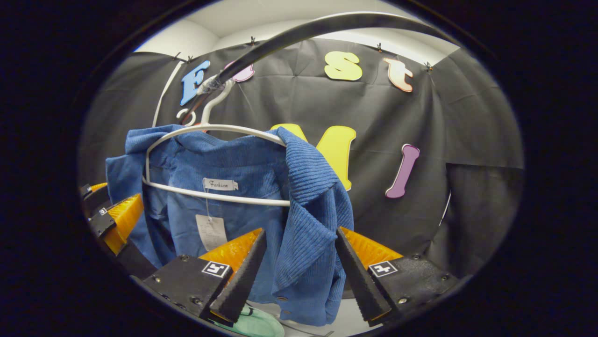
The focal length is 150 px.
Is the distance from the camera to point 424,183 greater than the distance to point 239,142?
yep

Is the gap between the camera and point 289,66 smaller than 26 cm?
nope

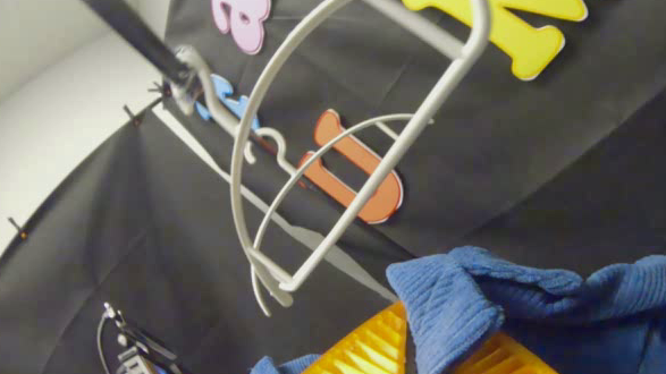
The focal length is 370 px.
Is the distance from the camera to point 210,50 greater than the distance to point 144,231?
nope

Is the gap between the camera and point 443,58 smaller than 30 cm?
nope

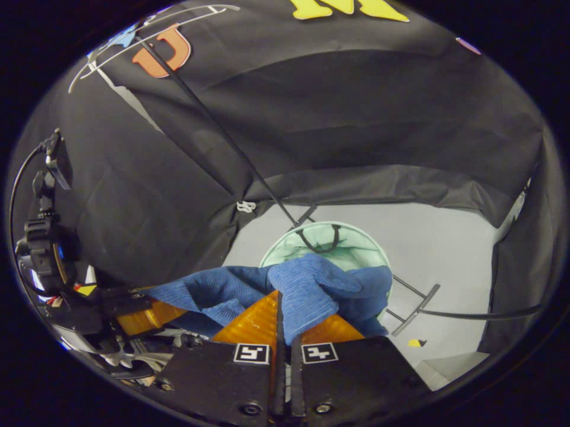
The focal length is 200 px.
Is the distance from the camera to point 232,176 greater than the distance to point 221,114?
yep

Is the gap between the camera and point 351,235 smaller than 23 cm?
nope

